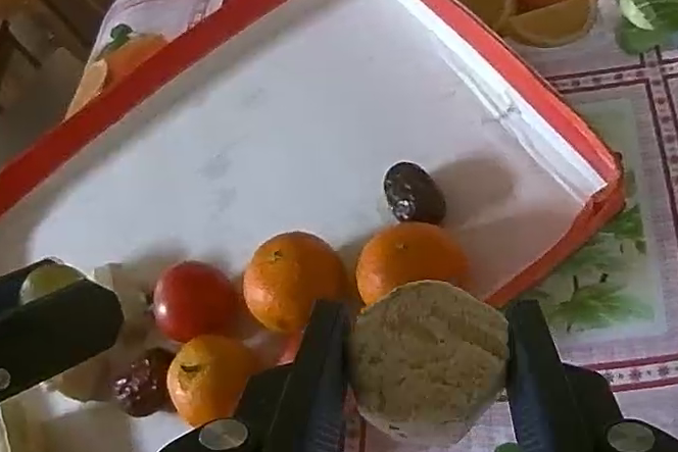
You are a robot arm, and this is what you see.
Hey, how wide's the tan crumbly chunk at 426,352, in cm? Around 2.7 cm
Compare the depth of the orange at 296,269 and the tray. Which is farther? The tray
What is the direct line distance between the tan crumbly chunk at 426,352 and the orange at 296,269, in cm? Around 10.7 cm
